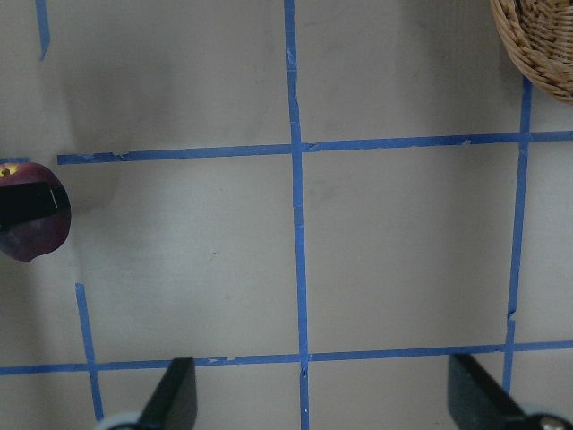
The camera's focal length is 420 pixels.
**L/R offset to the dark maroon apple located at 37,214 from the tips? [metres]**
0.200 metres to the left

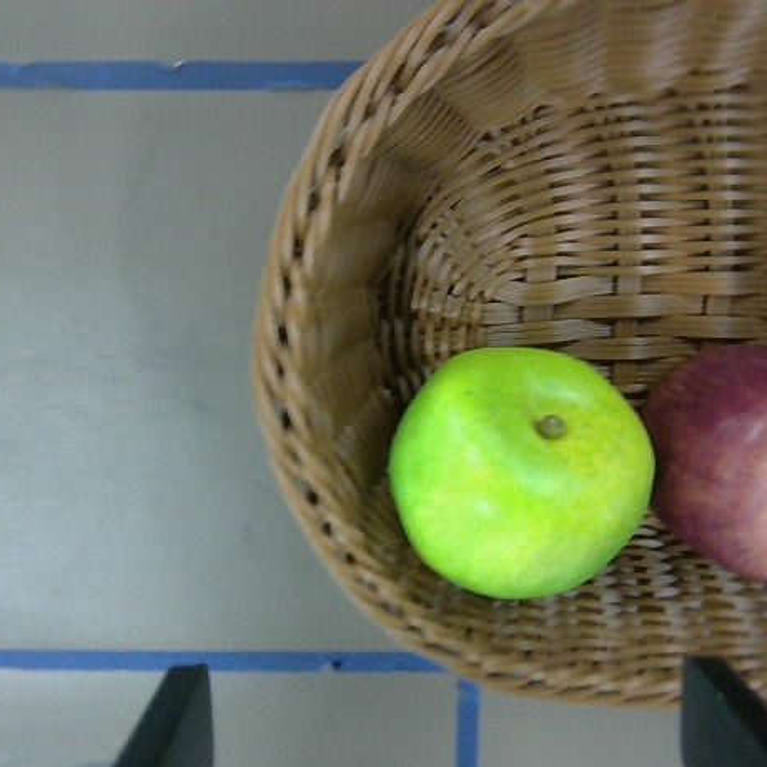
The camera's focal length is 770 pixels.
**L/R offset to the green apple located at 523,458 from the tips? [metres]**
0.029 metres to the right

